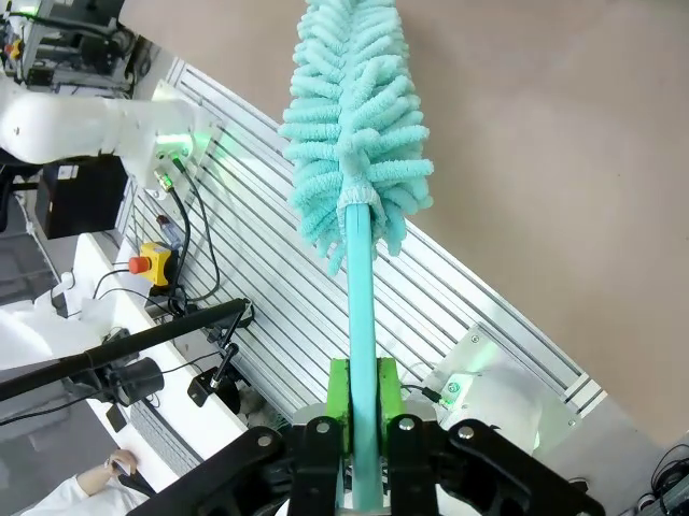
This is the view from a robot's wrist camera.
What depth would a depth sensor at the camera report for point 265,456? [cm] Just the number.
9.3
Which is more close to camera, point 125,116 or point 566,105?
point 566,105
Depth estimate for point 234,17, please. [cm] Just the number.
47.5
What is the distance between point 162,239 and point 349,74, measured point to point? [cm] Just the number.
78.7
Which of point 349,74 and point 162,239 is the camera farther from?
point 162,239
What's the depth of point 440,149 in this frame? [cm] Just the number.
39.0
